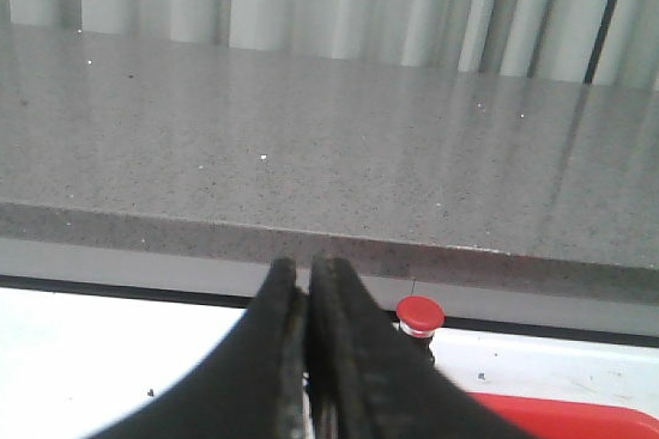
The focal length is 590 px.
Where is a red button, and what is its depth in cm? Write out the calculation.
Location: (417, 312)
Edge pixels: (397, 313), (443, 313)
Size in pixels = 443 − 397 = 46 px
Actual size ≈ 3.8 cm
Depth = focal length × actual size / size in pixels = 590 × 3.8 / 46 = 48.7 cm
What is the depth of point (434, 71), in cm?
106.2
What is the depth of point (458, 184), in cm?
65.2
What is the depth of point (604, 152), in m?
0.776
